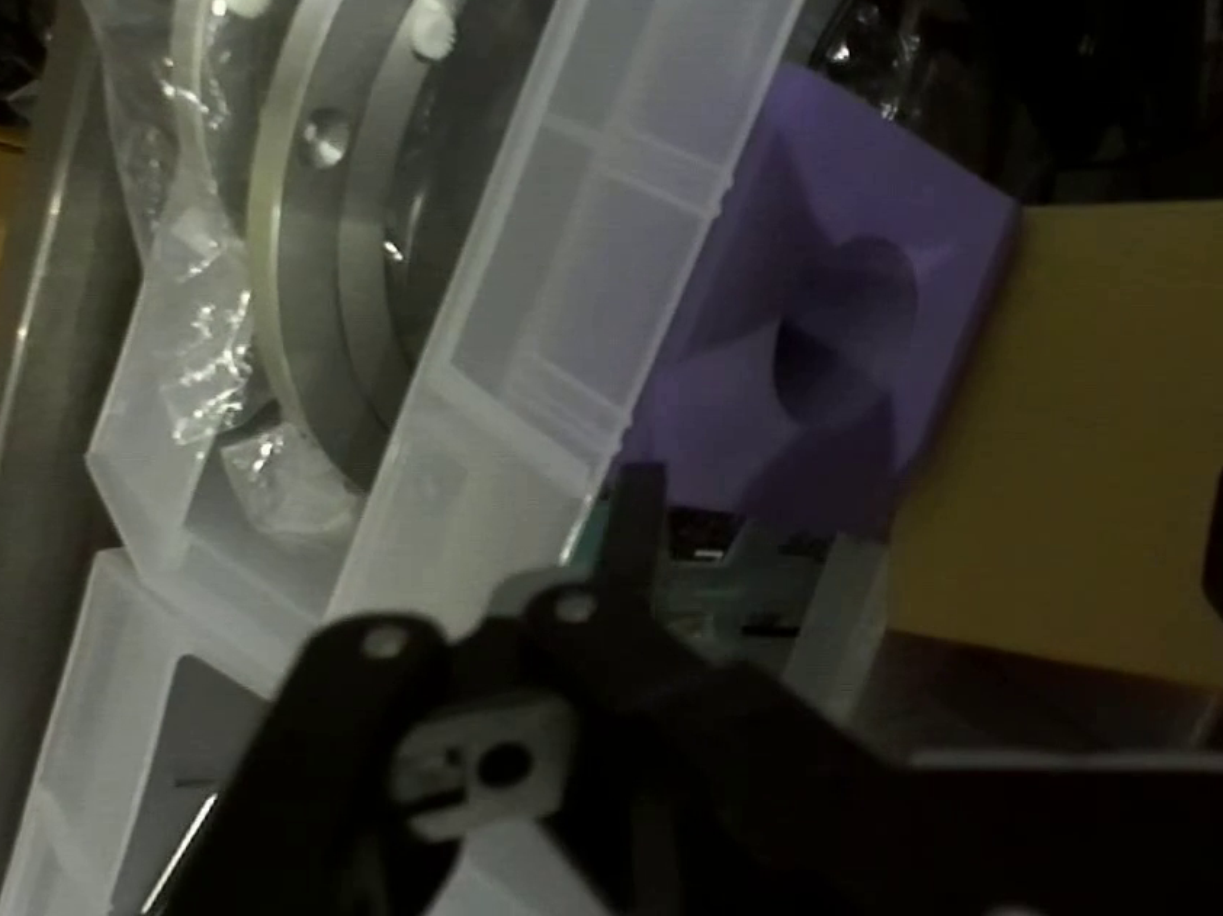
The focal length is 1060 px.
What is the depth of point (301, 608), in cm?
24.3
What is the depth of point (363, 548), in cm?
20.4
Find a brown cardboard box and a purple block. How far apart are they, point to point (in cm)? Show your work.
Brown cardboard box: pixel (1203, 325), depth ≈ 21.1 cm
Purple block: pixel (854, 250), depth ≈ 19.1 cm
Gap across the image ≈ 7.2 cm
Depth gap = 21.1 - 19.1 = 2.0 cm
Straight-line distance = sqrt(gap across the image^2 + depth gap^2) = sqrt(7.2^2 + 2.0^2) = 7.5 cm
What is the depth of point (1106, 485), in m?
0.222
